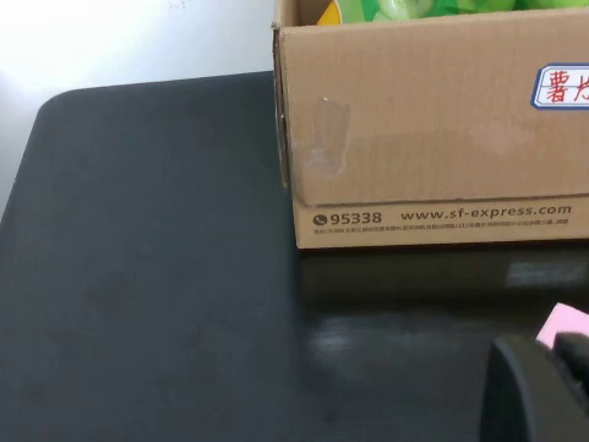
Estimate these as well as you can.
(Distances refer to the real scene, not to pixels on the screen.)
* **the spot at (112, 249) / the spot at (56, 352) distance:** 8.1 cm
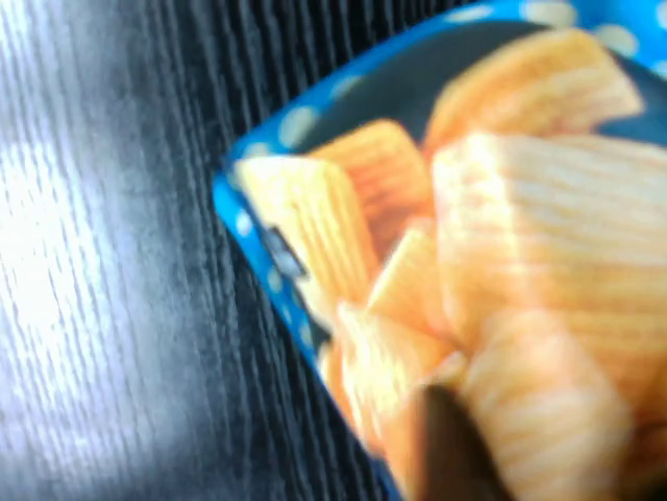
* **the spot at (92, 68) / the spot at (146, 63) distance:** 1.2 cm
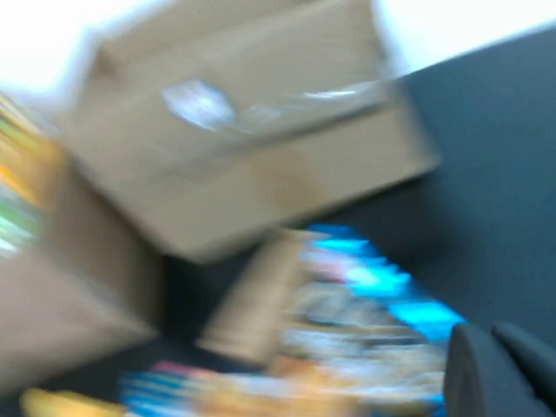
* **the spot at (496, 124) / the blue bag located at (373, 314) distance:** 24.1 cm
